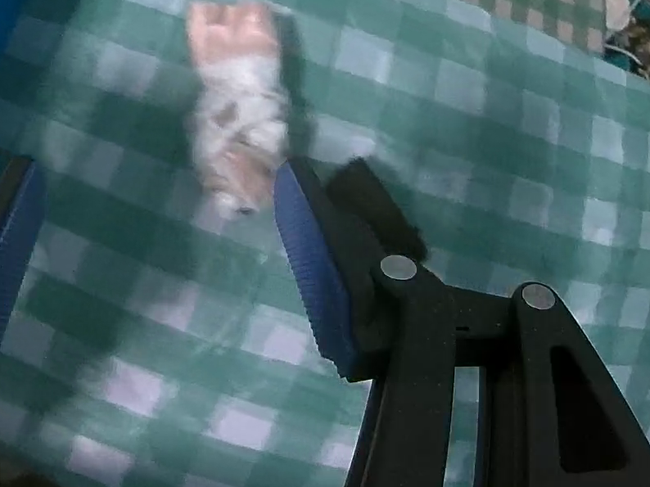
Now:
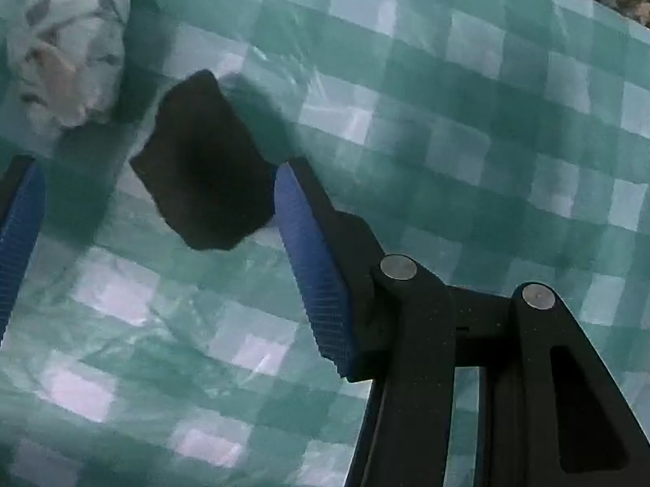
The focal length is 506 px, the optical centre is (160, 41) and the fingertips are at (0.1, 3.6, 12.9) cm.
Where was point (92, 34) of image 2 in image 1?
[277, 135]
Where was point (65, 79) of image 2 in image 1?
[258, 173]
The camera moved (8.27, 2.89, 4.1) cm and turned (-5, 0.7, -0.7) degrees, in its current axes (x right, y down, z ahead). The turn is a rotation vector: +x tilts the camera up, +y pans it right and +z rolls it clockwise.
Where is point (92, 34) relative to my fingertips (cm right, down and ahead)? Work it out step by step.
Same point in image 1: (277, 135)
Lens distortion: small
Corrected for the turn = (277, 135) rotated by (5, -0.7, 0.7) degrees = (268, 91)
Parallax in x = 268 − 92 = 176 px
Pixels from centre = 268 − 160 = 108 px
Depth = (focal length × move right − pixels from centre × move ahead) / parallax = (506 × 8.27 − 108 × 4.1) / 176 = (4184.62 − 442.8) / 176 = 3741.82 / 176 = 21.3 cm
Right of the camera = (x − centre x) × depth / focal length = (92 − 160) × 21.3 / 506 = -2.9 cm
Down from the camera = (y − centre y) × depth / focal length = (34 − 41) × 21.3 / 506 = -0.3 cm
Offset = (right, down, depth) − fingertips = (-2.9, -0.3, 21.3) − (0.1, 3.6, 12.9) = (-3.0, -3.9, 8.4) cm
Between the fingers? no
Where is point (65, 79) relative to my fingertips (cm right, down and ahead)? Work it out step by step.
Same point in image 1: (258, 173)
Lens distortion: small
Corrected for the turn = (258, 173) rotated by (5, -0.7, 0.7) degrees = (249, 128)
Parallax in x = 249 − 65 = 184 px
Pixels from centre = 249 − 160 = 89 px
Depth = (focal length × move right − pixels from centre × move ahead) / parallax = (506 × 8.27 − 89 × 4.1) / 184 = (4184.62 − 364.9) / 184 = 3819.72 / 184 = 20.8 cm
Right of the camera = (x − centre x) × depth / focal length = (65 − 160) × 20.8 / 506 = -3.9 cm
Down from the camera = (y − centre y) × depth / focal length = (79 − 41) × 20.8 / 506 = 1.6 cm
Offset = (right, down, depth) − fingertips = (-3.9, 1.6, 20.8) − (0.1, 3.6, 12.9) = (-4.0, -2.0, 7.9) cm
Between the fingers? no
